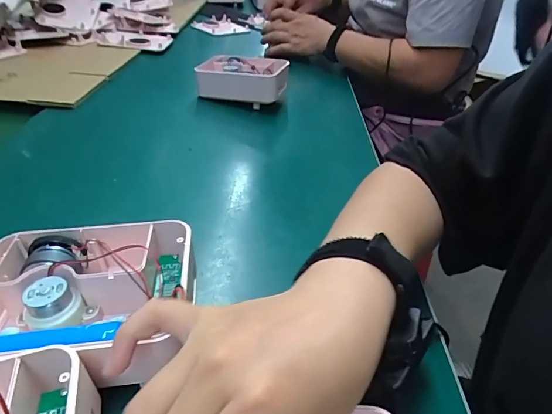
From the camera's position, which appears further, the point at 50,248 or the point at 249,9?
the point at 249,9

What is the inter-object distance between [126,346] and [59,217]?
0.551m

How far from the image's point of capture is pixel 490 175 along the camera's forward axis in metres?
0.243

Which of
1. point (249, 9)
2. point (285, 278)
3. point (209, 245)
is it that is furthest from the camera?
point (249, 9)

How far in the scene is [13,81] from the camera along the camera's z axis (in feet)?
1.951

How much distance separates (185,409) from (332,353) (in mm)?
60

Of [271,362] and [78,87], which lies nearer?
[271,362]

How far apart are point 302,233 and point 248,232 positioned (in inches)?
4.62

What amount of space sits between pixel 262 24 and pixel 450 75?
1.829ft

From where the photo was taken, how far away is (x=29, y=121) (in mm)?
521

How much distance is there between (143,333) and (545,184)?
23.1cm

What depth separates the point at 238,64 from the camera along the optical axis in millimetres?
594

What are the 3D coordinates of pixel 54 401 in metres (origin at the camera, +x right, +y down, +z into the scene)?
(-0.109, 0.096, 0.190)

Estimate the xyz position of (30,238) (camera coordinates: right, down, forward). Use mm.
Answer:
(-169, 22, 266)

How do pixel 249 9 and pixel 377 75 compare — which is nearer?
pixel 377 75

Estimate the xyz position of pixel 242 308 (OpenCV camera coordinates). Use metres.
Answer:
(-0.015, 0.047, 0.179)

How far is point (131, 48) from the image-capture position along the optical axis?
2.465 feet

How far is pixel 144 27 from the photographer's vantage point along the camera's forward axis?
83.3cm

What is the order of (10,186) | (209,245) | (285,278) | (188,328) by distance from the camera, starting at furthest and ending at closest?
(285,278) → (209,245) → (10,186) → (188,328)

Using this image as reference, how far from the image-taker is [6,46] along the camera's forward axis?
2.265 feet

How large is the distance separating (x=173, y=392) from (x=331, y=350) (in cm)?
6.4

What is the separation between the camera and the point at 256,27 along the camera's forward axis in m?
1.015

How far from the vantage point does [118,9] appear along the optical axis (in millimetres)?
891
